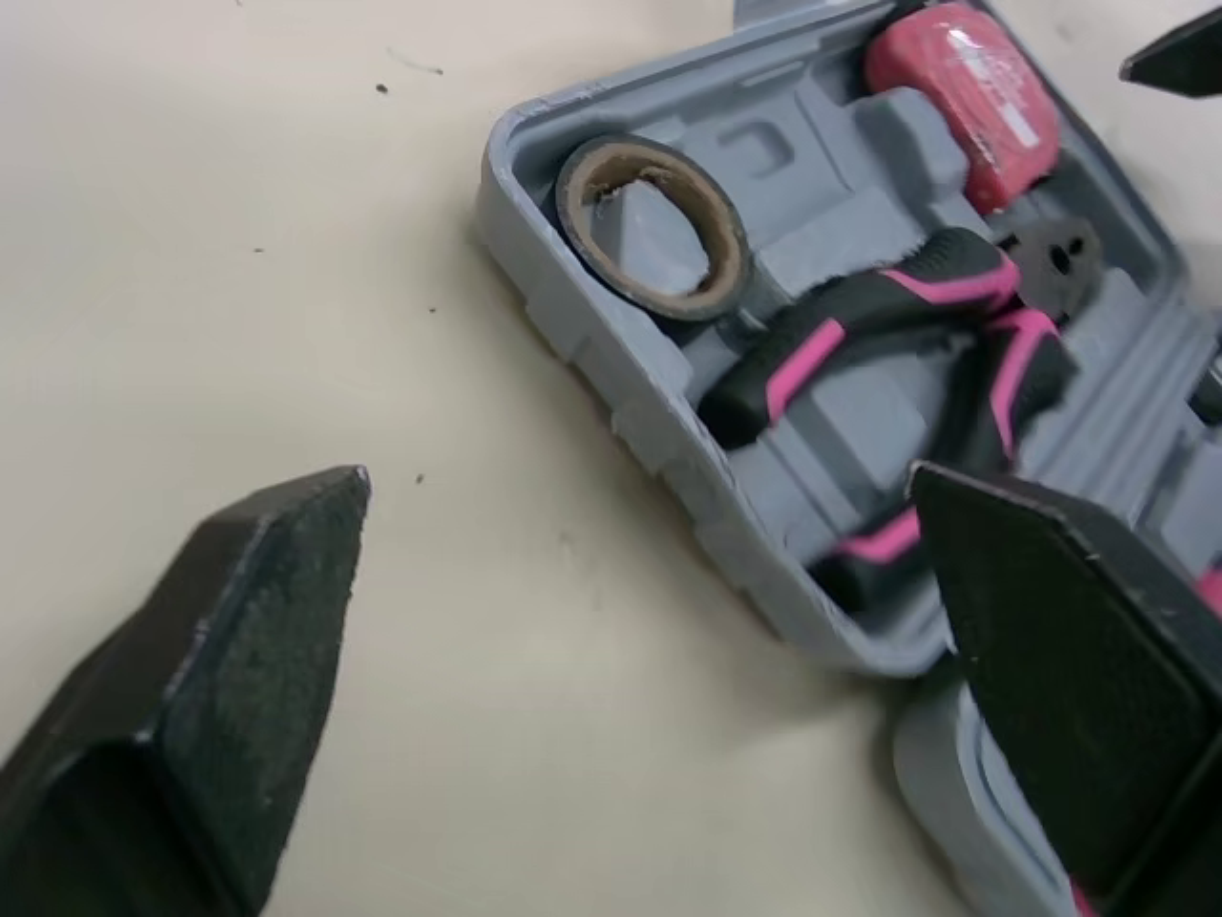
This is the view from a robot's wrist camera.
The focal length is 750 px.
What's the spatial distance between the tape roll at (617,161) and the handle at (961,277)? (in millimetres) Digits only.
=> 87
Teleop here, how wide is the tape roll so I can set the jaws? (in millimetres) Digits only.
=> 44
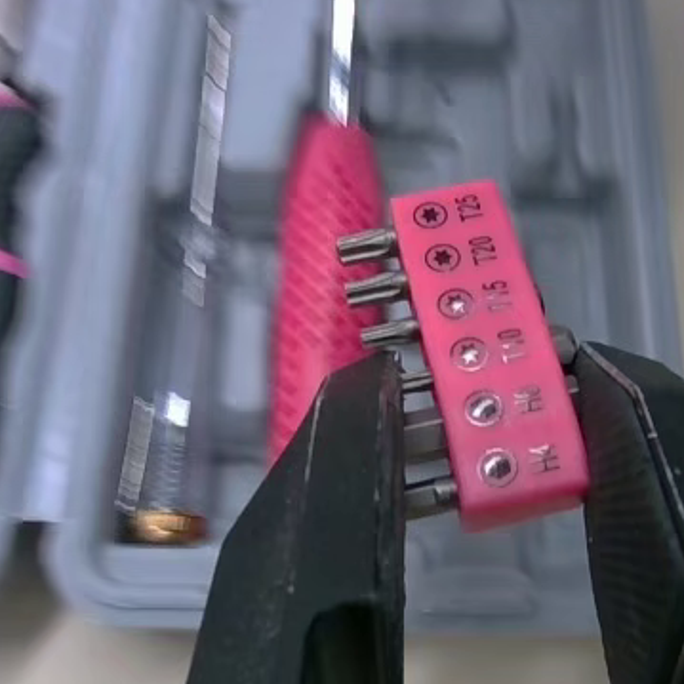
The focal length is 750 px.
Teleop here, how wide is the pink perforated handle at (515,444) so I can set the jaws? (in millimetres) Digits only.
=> 16
